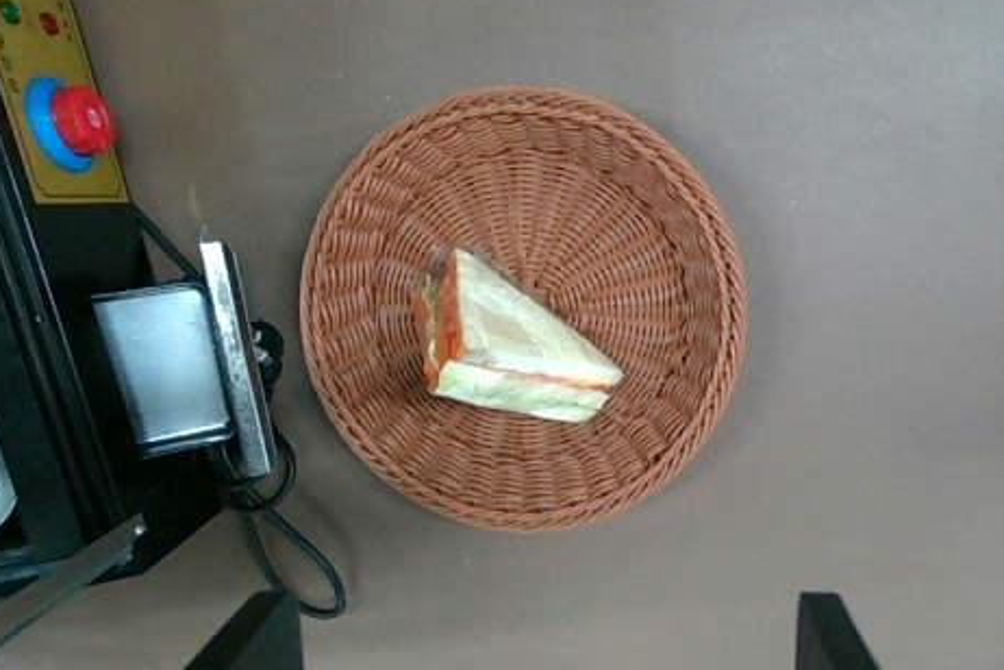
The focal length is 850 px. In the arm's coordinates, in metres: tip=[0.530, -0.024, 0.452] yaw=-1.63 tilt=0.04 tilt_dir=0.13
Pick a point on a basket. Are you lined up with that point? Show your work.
Basket: at (635, 214)
Where the gripper would land: (602, 327)
Gap right in the picture ≈ 0.023 m
Gap up in the picture ≈ 0.079 m
Picture right, in the arm's axes = (cos(yaw), sin(yaw)) = (cos(-1.63), sin(-1.63)) = (-0.059, -0.998)
Picture up, in the arm's axes = (-sin(yaw), cos(yaw)) = (0.998, -0.059)
Move = gap right × picture right + gap up × picture up = 0.023 × (-0.059, -0.998) + 0.079 × (0.998, -0.059) = (0.077, -0.028) m
Goal = tip + move = (0.530, -0.024) + (0.077, -0.028) = (0.607, -0.052) m
Length of the move = √(0.077² + (-0.028)²) = 0.082 m
Lined up (within 0.02 m)? 0.082 ≥ 0.02, so no
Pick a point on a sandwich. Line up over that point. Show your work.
Sandwich: at (516, 344)
Where the gripper would land: (602, 327)
Gap right in the picture ≈ -0.050 m
Gap up in the picture ≈ 0.001 m
Picture right, in the arm's axes = (cos(yaw), sin(yaw)) = (cos(-1.63), sin(-1.63)) = (-0.059, -0.998)
Picture up, in the arm's axes = (-sin(yaw), cos(yaw)) = (0.998, -0.059)
Move = gap right × picture right + gap up × picture up = -0.050 × (-0.059, -0.998) + 0.001 × (0.998, -0.059) = (0.004, 0.050) m
Goal = tip + move = (0.530, -0.024) + (0.004, 0.050) = (0.534, 0.026) m
Length of the move = √(0.004² + 0.050²) = 0.050 m
Already lined up (within 0.02 m)? 0.050 ≥ 0.02, so no
